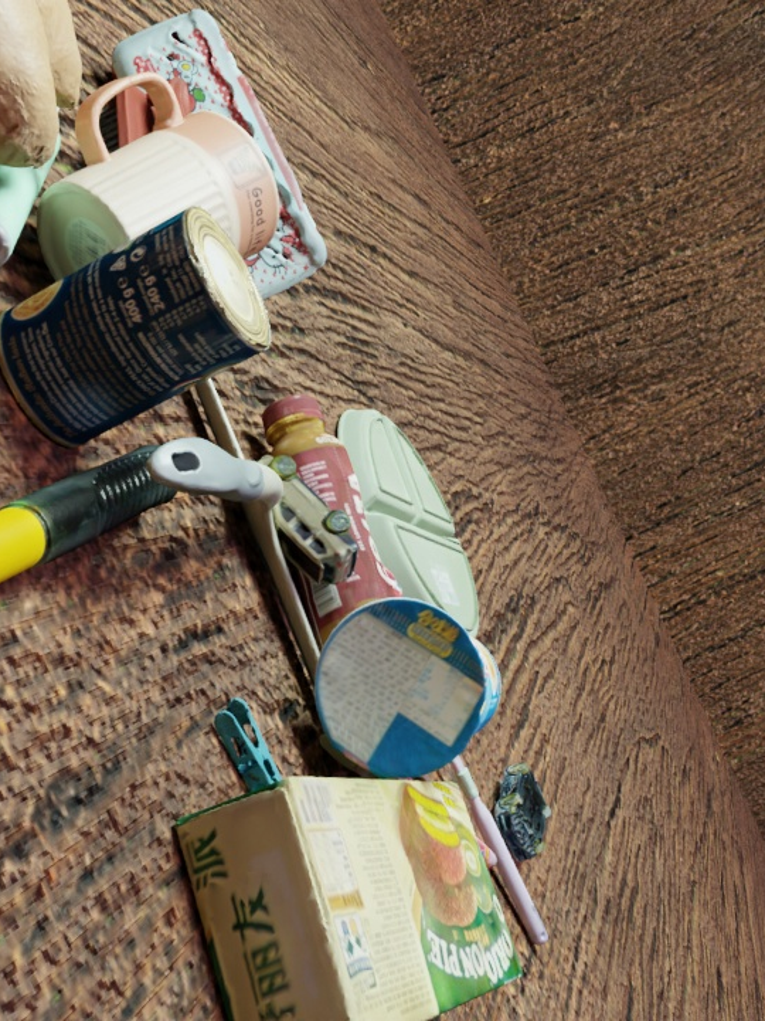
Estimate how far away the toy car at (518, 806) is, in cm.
101.9
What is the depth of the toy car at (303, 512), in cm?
78.5
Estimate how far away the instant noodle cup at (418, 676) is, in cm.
75.8
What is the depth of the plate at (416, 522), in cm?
110.7
